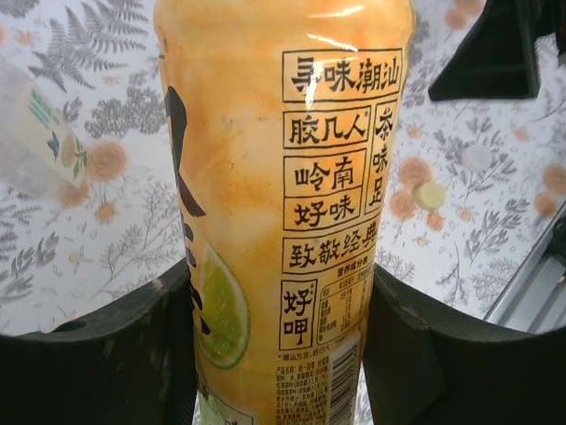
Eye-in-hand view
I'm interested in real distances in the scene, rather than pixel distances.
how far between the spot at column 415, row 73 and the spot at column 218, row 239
around 17.4 in

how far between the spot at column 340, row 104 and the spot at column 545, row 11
around 10.2 in

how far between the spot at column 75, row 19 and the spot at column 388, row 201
around 15.7 in

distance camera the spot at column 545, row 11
around 9.4 in

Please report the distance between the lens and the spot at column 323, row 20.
around 2.5 in

